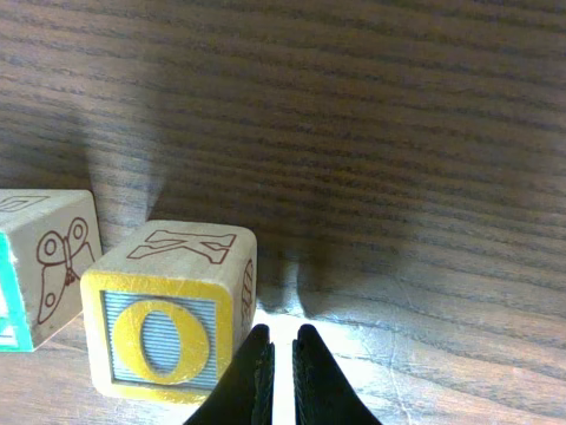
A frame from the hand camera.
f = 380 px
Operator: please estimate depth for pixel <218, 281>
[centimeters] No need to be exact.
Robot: 7
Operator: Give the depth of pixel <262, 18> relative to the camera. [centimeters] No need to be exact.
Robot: 8
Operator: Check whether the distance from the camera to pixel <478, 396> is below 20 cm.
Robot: yes
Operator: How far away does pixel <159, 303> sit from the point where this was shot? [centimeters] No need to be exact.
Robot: 8
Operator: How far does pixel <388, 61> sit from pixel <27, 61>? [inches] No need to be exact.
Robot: 3
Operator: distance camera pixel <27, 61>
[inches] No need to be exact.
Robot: 4
